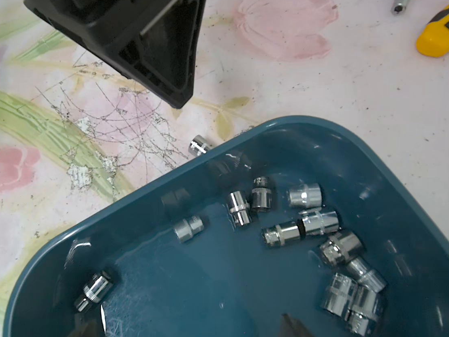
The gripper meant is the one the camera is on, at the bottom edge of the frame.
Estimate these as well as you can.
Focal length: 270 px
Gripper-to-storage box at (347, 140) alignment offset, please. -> 4.0 in right and 1.3 in up in the end effector's frame.
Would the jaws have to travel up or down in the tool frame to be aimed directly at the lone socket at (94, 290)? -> In the end effector's frame, the vertical direction toward the lone socket at (94, 290) is down.
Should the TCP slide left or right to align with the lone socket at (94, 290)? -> Looks like left.
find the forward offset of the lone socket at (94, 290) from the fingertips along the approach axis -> Roughly 3.5 in ahead of the tips.
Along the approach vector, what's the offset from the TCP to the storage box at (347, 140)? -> I'd say 4.1 in.
